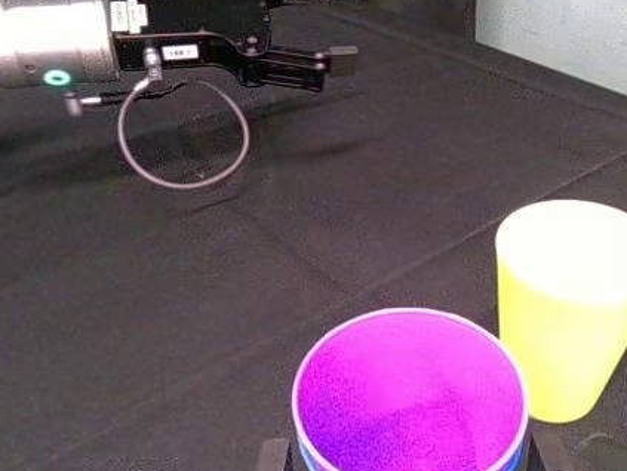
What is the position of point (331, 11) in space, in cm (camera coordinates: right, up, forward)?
(2.5, 28.6, 76.7)

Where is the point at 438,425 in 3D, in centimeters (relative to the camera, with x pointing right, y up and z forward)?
(4.1, -6.3, 18.5)

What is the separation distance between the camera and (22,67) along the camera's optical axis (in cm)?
36.1

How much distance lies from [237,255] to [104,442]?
5.43 inches

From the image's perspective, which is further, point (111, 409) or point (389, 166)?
point (389, 166)

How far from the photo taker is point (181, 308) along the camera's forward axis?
33.2 centimetres

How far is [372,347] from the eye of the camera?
6.99 inches

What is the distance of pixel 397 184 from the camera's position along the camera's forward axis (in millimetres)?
416

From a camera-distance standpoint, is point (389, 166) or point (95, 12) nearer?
point (95, 12)

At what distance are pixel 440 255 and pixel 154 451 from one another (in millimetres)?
190

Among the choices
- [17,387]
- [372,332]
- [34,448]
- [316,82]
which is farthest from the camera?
[316,82]

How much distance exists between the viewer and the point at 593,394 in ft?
0.760

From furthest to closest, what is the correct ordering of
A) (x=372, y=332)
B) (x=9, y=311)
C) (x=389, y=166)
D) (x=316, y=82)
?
(x=389, y=166) > (x=316, y=82) > (x=9, y=311) > (x=372, y=332)

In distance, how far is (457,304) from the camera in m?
0.312

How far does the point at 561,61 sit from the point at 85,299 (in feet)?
2.582

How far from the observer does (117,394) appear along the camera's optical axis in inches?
11.28

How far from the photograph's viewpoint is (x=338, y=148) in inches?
18.38

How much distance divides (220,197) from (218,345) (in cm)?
14.6

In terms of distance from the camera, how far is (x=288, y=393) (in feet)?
0.905

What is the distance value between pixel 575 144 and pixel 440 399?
32.9 cm

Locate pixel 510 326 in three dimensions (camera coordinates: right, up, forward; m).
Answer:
(0.079, -0.036, 0.225)

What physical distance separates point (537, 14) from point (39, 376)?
0.854 m
